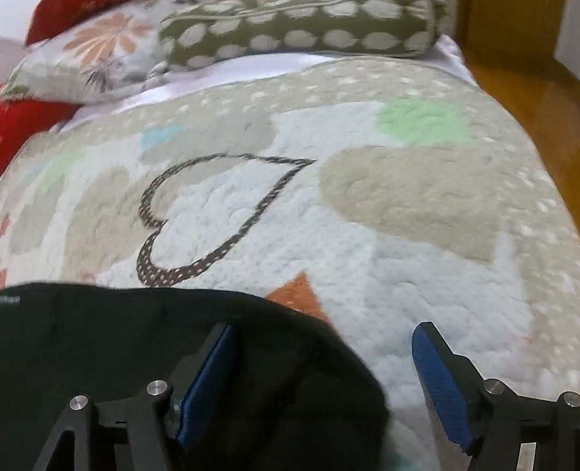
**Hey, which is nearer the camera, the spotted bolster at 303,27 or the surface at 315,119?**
surface at 315,119

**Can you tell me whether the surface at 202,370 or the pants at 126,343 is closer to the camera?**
surface at 202,370

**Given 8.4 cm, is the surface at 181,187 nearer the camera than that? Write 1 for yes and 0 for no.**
0

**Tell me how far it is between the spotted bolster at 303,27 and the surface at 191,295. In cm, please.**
33.8

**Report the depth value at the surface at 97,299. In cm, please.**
15.6

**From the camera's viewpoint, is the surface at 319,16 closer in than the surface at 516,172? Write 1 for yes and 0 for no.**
0

